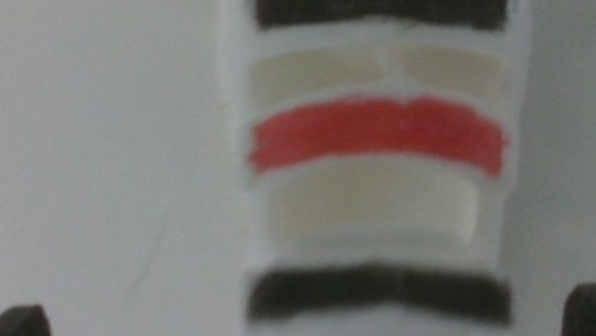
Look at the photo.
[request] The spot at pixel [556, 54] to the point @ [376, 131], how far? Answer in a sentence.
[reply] A string stretched from the spot at pixel [556, 54] to the point @ [376, 131] would measure 2.4 in.
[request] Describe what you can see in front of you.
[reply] I see a blurry close-up of a pale object with coloured bands across it, set against a plain light grey surface. The dark tips of my gripper show at the two bottom corners. Nothing else stands out in the view.
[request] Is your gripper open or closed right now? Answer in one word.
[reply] Open
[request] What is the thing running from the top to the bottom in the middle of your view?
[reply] It is a white object with dark and red bands across it and cream-coloured patches between them, but I can't tell exactly what it is.
